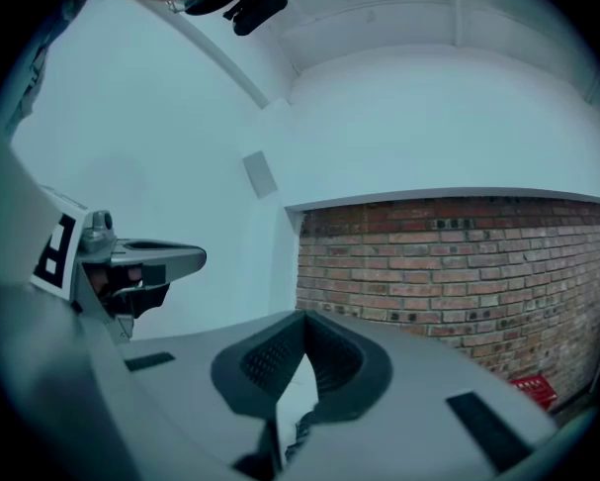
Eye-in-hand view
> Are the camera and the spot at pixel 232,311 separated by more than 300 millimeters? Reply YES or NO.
YES
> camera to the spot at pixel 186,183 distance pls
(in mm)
487
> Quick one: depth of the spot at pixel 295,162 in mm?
807
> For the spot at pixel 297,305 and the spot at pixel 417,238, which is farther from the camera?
spot at pixel 297,305
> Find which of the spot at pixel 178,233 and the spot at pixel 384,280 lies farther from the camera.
spot at pixel 384,280
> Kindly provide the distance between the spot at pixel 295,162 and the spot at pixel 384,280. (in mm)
784
